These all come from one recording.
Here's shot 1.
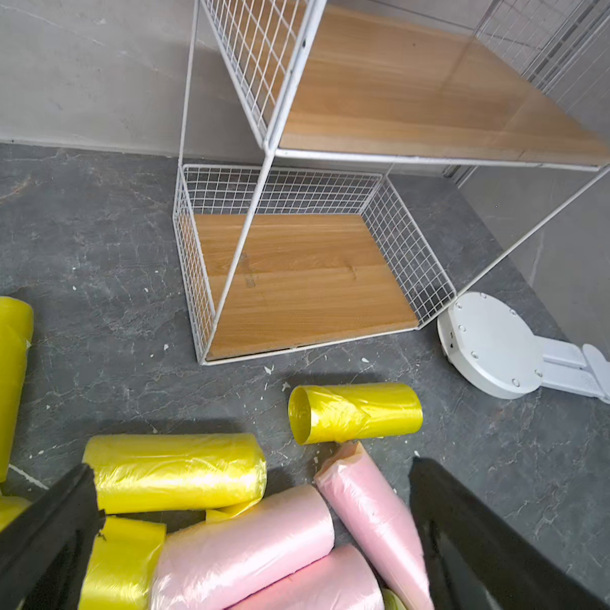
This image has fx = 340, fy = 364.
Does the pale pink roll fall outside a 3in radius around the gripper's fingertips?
Yes
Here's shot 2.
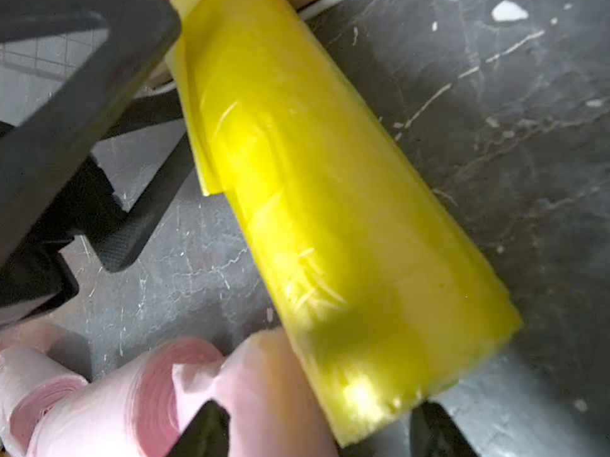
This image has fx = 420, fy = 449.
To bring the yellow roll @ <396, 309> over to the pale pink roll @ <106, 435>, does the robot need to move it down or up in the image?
Down
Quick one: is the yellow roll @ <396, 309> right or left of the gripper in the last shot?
Right
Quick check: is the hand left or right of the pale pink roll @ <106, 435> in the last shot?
Right
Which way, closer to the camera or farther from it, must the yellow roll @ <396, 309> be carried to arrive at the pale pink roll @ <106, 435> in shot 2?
Farther
